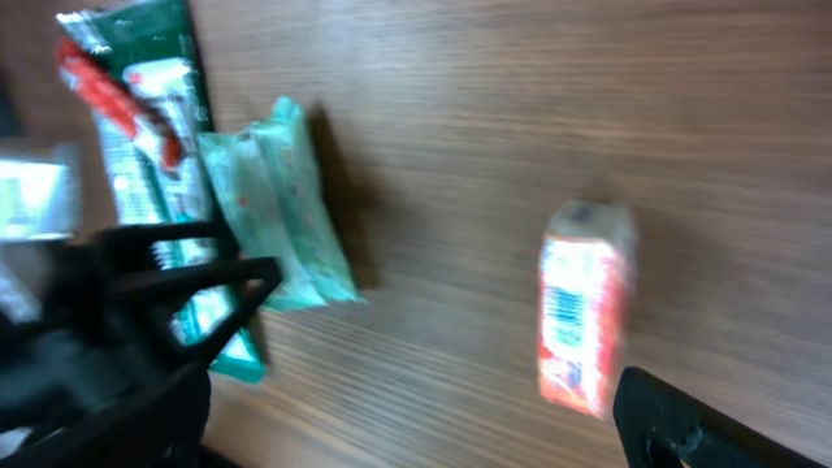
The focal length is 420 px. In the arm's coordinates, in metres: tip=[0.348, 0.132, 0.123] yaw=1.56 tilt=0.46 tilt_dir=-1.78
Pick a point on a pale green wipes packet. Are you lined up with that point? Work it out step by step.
Pale green wipes packet: pixel (261, 164)
Going straight down, the gripper lands at: (530, 223)
Error right in the image: about -0.154 m
Error up in the image: about 0.018 m
Image right, in the arm's axes = (cos(yaw), sin(yaw)) = (cos(1.56), sin(1.56)) = (0.011, 1.000)
Image up, in the arm's axes = (-sin(yaw), cos(yaw)) = (-1.000, 0.011)
Move = error right * image right + error up * image up = -0.154 * (0.011, 1.000) + 0.018 * (-1.000, 0.011) = (-0.020, -0.154) m
New position = tip + move = (0.348, 0.132) + (-0.020, -0.154) = (0.328, -0.022) m
Distance to move = sqrt((-0.020)^2 + (-0.154)^2) = 0.155 m
Lined up (within 0.02 m)? 0.155 >= 0.02, so no
